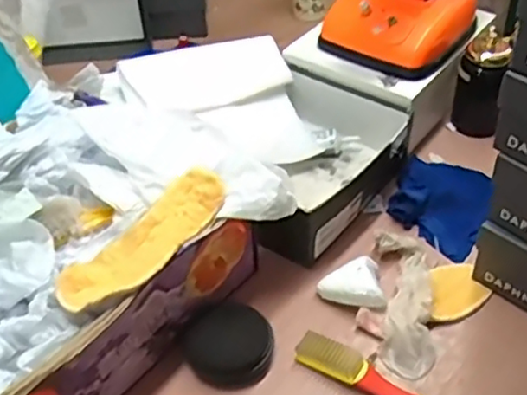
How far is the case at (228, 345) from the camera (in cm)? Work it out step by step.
Edge pixels: (182, 345), (274, 345)
Real size ≈ 10.2 cm
Size in pixels = 274 - 182 = 92 px
Focal length ≈ 680 px
Depth = focal length × real size / size in pixels = 680 × 10.2 / 92 = 75.4 cm
